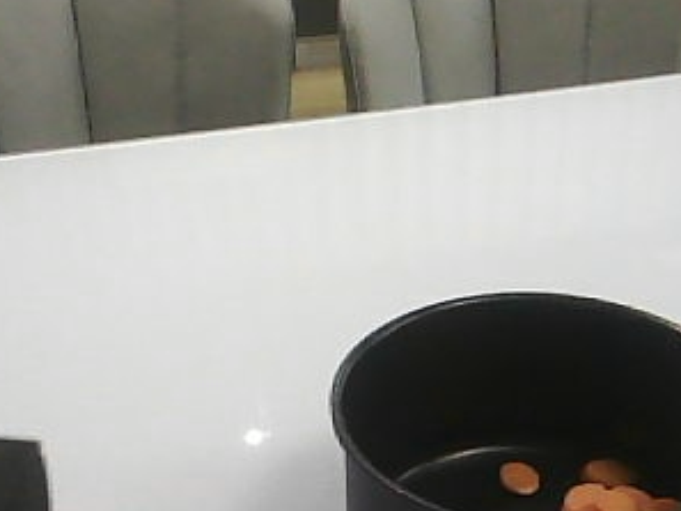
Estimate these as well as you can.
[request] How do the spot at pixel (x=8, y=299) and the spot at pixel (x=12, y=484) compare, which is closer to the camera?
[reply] spot at pixel (x=12, y=484)
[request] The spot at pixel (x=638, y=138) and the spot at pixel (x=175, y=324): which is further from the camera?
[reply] spot at pixel (x=638, y=138)
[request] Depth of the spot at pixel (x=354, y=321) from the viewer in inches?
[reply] 26.6
